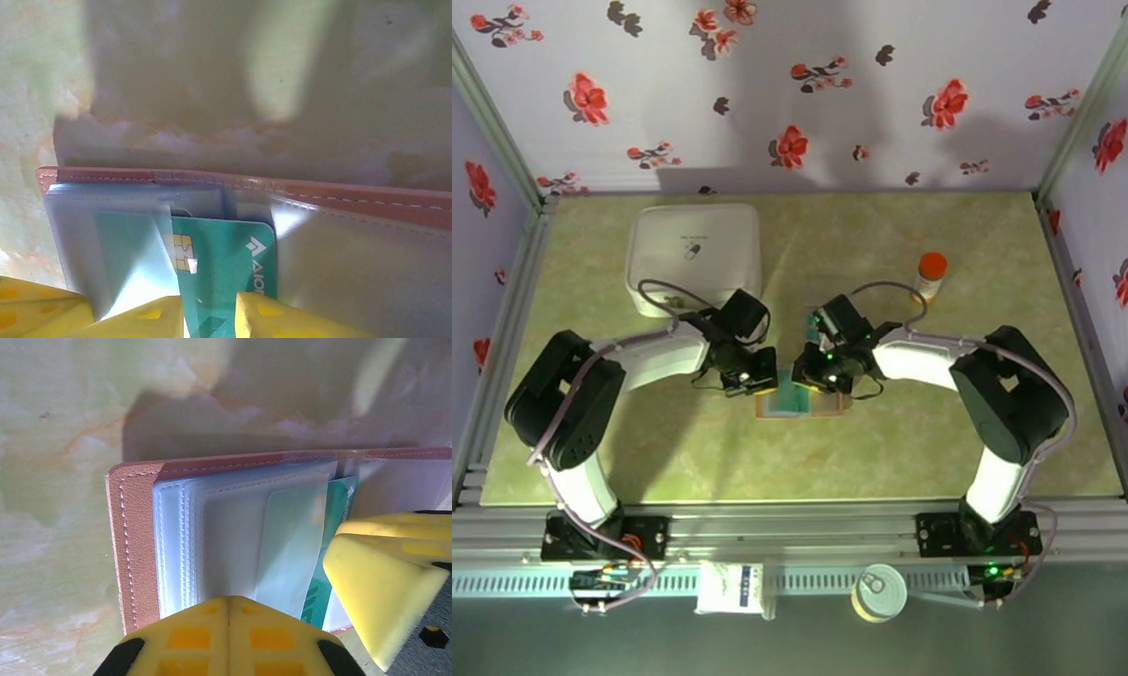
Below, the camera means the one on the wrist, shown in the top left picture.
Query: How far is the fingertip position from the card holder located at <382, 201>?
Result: approximately 2.0 inches
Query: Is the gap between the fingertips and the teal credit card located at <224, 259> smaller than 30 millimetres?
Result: yes
